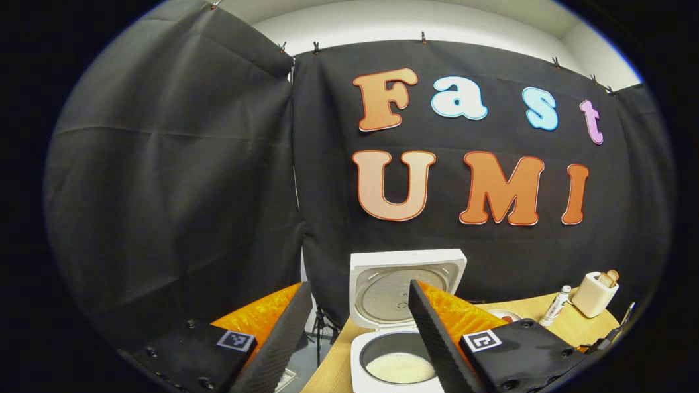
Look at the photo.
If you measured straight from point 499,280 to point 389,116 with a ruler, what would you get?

approximately 896 mm

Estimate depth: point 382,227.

approximately 833 mm

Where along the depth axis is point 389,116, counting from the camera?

approximately 756 mm

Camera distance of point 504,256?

approximately 650 mm

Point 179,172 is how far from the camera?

approximately 407 mm

